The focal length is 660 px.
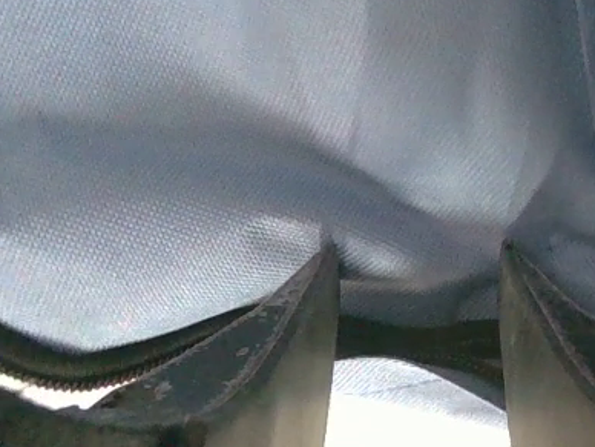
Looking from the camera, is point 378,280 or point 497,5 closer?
point 497,5

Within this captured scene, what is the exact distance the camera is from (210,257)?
163mm

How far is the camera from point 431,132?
0.445 ft

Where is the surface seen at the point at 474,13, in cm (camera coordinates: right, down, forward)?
(3.4, -4.1, 12.2)

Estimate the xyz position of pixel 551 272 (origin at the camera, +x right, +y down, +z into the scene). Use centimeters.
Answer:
(5.6, 1.1, 13.9)

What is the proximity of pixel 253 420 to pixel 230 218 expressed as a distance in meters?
0.086

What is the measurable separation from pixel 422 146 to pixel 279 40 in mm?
37

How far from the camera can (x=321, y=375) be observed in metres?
0.122

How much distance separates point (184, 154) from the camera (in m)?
0.159

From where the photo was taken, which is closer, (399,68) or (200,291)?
(399,68)

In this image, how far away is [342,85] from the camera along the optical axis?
13.9 centimetres

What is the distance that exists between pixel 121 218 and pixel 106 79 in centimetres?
3.3

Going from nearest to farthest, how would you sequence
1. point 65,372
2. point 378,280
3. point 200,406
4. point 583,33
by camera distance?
point 200,406 < point 583,33 < point 378,280 < point 65,372

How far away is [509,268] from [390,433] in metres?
0.077

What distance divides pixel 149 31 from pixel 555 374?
10.8 centimetres

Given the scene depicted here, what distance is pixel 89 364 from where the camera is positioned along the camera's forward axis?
19.1 centimetres

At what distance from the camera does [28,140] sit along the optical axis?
0.169m

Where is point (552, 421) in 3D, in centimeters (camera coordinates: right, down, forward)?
(3.4, 2.7, 8.6)

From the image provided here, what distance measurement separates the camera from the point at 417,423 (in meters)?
0.176

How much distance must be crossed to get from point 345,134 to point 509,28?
0.042 metres

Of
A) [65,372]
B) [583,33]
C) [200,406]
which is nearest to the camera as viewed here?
[200,406]

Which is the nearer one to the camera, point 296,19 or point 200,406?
point 200,406

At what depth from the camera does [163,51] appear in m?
0.147
